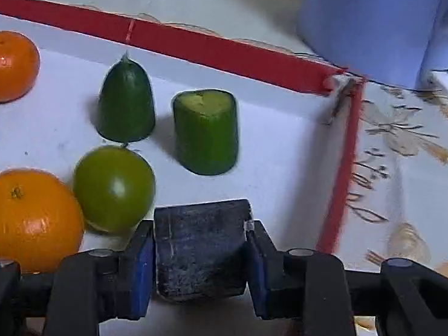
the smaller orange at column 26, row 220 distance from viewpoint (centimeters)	14.3
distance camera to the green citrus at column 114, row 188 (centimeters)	16.7
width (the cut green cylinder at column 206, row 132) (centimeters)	3.1
